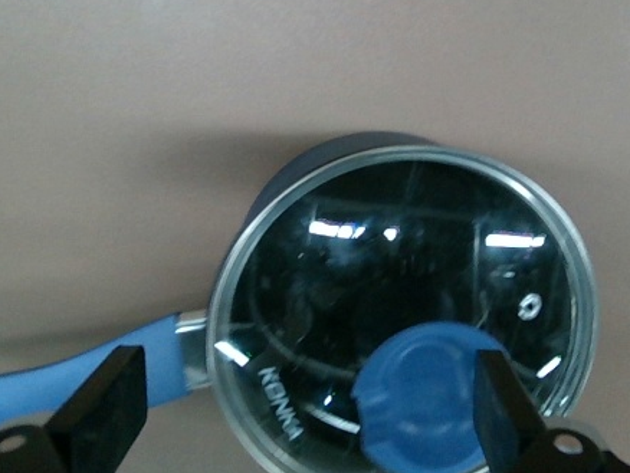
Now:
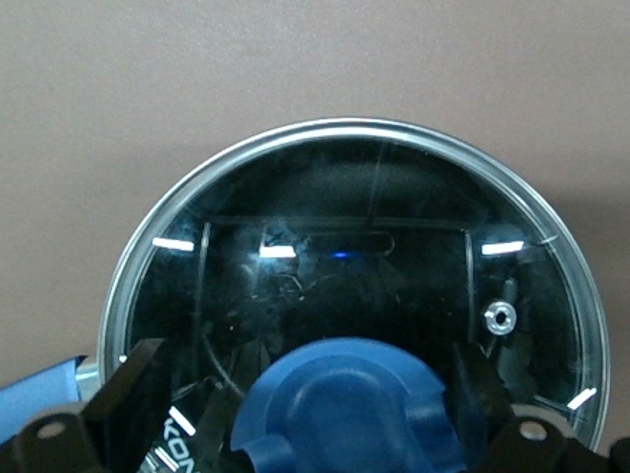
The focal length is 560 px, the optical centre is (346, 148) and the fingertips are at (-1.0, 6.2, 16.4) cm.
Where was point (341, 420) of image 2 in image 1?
[427, 372]
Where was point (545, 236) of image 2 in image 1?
[557, 239]
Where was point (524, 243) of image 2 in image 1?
[533, 240]
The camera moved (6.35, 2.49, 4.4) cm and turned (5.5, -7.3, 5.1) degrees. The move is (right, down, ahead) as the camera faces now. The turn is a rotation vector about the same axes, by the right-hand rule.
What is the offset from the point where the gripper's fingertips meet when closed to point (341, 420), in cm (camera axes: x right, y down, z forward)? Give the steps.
Match in image 1: (427, 372)
Lens distortion: small
With the camera's turn undone = (427, 372) rotated by (-5.5, 7.3, -5.1) degrees = (531, 433)
Disparity in x = 531 - 341 = 190 px
Pixels from centre = 531 - 346 = 185 px
Depth = (focal length × move right - pixels from centre × move ahead) / disparity = (560 × 6.35 - 185 × 4.4) / 190 = (3556 - 814) / 190 = 2742 / 190 = 14.4 cm
Right of the camera = (x - centre x) × depth / focal length = (341 - 346) × 14.4 / 560 = -0.1 cm
Down from the camera = (y - centre y) × depth / focal length = (420 - 148) × 14.4 / 560 = 7.0 cm
From the fingertips = (right, down, depth) - fingertips = (-0.1, 7.0, 14.4) - (-1.0, 6.2, 16.4) = (0.9, 0.8, -2.0) cm
Would closing now pinch that exact spot? yes
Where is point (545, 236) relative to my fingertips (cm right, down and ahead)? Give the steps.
Match in image 1: (557, 239)
Lens distortion: small
With the camera's turn undone = (557, 239) rotated by (-5.5, 7.3, -5.1) degrees = (659, 278)
Disparity in x = 659 - 545 = 114 px
Pixels from centre = 659 - 346 = 313 px
Depth = (focal length × move right - pixels from centre × move ahead) / disparity = (560 × 6.35 - 313 × 4.4) / 114 = (3556 - 1377.2) / 114 = 2178.8 / 114 = 19.1 cm
Right of the camera = (x - centre x) × depth / focal length = (545 - 346) × 19.1 / 560 = 6.8 cm
Down from the camera = (y - centre y) × depth / focal length = (236 - 148) × 19.1 / 560 = 3.0 cm
From the fingertips = (right, down, depth) - fingertips = (6.8, 3.0, 19.1) - (-1.0, 6.2, 16.4) = (7.8, -3.2, 2.7) cm
Would closing now pinch that exact spot? no
